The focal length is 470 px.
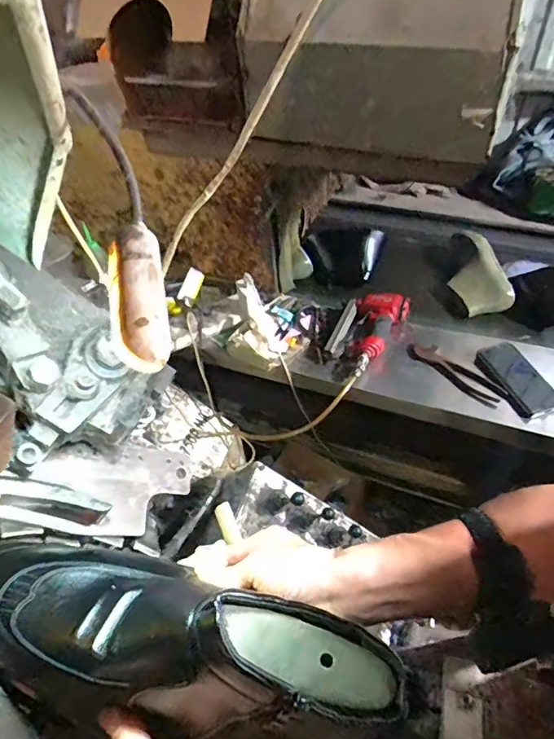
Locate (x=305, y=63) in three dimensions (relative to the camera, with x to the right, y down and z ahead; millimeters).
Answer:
(47, -486, 790)

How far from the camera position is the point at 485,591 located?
1.271ft

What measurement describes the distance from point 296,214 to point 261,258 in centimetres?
14.1

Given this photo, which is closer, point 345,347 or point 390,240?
point 345,347

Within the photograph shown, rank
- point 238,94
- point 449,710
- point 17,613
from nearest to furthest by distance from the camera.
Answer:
1. point 17,613
2. point 449,710
3. point 238,94

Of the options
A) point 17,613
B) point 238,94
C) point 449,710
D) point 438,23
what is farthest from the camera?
point 238,94

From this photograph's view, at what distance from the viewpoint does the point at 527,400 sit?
0.877 meters

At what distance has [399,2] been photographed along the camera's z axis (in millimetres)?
757

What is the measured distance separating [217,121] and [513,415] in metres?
0.790

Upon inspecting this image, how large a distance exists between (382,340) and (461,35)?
1.703 ft

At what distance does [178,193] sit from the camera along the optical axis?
1072 millimetres

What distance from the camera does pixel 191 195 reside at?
1.068m

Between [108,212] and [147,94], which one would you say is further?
[108,212]

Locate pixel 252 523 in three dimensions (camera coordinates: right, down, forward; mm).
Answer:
(-40, 256, 765)

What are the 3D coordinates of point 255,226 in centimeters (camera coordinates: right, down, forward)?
(-4.7, -31.3, 107.2)

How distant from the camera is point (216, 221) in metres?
1.097

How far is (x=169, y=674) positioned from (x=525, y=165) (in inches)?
56.36

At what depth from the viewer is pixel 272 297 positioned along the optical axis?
1.184 meters

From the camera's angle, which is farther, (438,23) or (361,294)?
(361,294)

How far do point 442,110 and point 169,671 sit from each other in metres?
0.857

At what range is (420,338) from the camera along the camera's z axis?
106.0 cm

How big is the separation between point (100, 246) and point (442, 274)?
0.874 meters

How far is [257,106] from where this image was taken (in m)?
0.853
